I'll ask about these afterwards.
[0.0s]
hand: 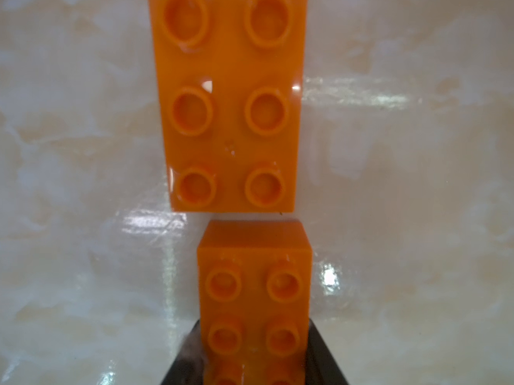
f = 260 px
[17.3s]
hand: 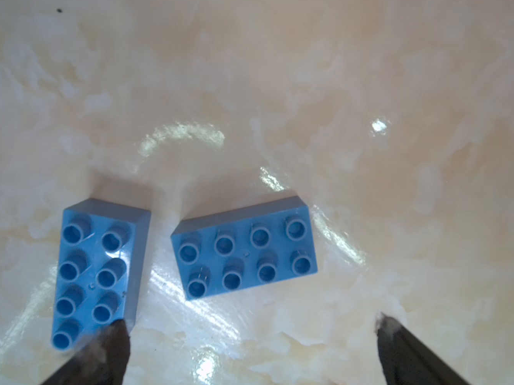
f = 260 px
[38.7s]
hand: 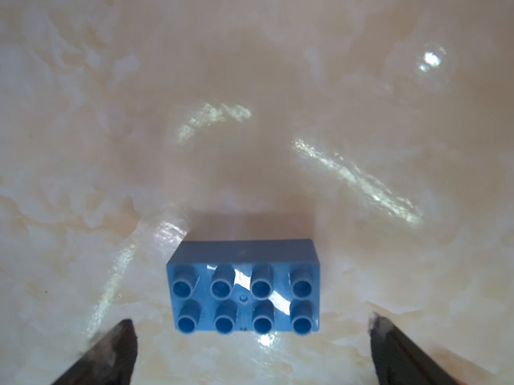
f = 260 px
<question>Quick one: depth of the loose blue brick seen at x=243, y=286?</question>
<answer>0.103 m</answer>
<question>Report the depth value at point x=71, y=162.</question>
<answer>0.117 m</answer>
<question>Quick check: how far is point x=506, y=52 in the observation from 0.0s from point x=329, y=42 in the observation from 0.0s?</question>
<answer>0.051 m</answer>
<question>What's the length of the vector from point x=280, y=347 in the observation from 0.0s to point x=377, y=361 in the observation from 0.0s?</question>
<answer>0.067 m</answer>
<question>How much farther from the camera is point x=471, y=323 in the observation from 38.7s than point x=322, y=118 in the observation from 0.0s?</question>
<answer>0.053 m</answer>
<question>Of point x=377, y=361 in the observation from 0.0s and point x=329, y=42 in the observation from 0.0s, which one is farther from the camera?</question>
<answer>point x=377, y=361 in the observation from 0.0s</answer>
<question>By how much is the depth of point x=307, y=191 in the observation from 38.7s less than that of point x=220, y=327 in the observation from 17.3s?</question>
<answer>0.030 m</answer>
